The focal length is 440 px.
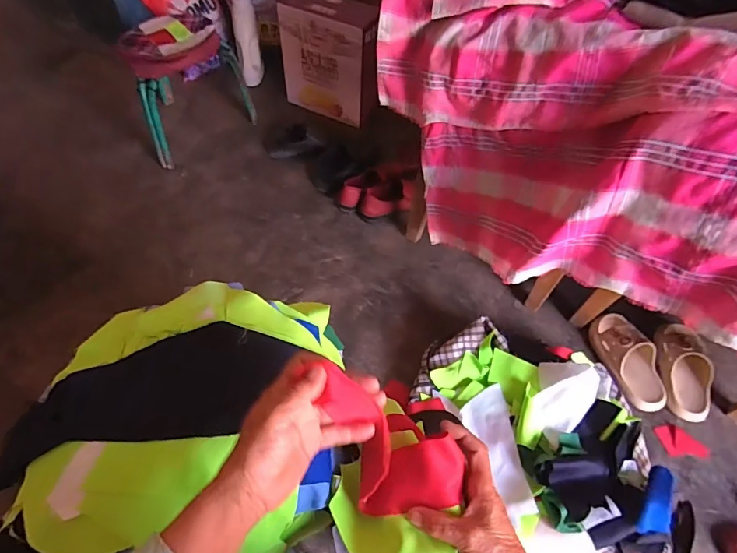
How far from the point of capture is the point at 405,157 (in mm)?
1531

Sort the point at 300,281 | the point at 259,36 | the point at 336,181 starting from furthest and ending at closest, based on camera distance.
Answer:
the point at 259,36 → the point at 336,181 → the point at 300,281

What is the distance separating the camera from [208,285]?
0.547 meters

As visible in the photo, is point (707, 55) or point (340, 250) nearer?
point (707, 55)

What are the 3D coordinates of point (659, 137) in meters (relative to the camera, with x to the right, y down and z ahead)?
(0.380, -0.180, 0.636)

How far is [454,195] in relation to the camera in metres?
1.007

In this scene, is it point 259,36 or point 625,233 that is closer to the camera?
point 625,233

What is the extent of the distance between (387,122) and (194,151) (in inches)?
24.90

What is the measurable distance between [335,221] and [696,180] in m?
0.775

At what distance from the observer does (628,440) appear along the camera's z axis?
845 mm

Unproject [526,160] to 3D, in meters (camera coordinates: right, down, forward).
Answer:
(0.278, -0.204, 0.837)

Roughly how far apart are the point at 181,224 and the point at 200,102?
55.0cm

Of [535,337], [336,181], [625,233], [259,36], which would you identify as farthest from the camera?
[259,36]

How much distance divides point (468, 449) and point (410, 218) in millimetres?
811

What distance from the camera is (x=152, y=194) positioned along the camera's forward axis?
1211 mm

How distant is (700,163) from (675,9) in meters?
0.235

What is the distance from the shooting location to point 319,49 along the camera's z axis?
1327mm

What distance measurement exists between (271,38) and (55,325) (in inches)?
46.54

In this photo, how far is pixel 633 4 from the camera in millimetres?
691

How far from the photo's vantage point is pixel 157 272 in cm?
113.0

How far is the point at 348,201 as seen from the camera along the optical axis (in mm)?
1218

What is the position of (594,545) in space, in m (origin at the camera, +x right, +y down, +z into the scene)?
(0.369, 0.444, 0.729)

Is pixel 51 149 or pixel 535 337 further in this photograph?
pixel 51 149
